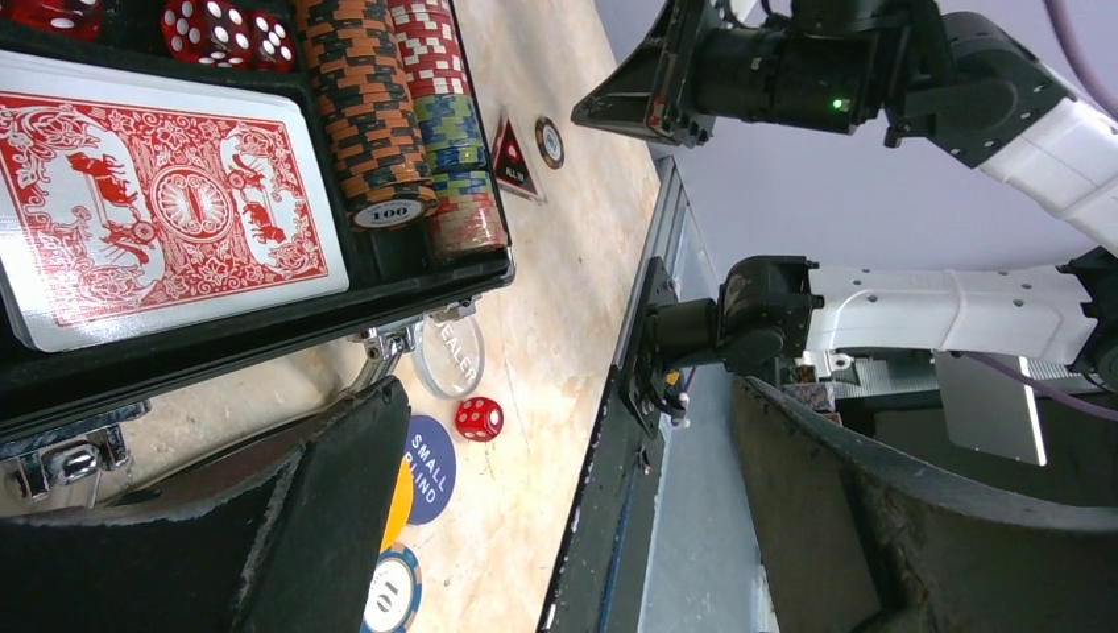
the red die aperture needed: 2.5 cm
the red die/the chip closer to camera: The chip
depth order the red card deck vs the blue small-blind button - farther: The blue small-blind button
